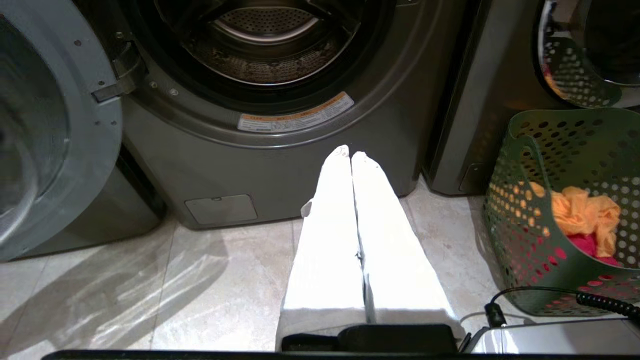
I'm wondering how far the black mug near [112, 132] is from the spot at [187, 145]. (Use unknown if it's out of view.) unknown
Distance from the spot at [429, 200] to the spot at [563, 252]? roughly 43 centimetres
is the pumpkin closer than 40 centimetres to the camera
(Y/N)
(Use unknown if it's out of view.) unknown
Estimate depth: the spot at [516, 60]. roughly 60 centimetres
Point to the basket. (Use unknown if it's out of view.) [517, 219]
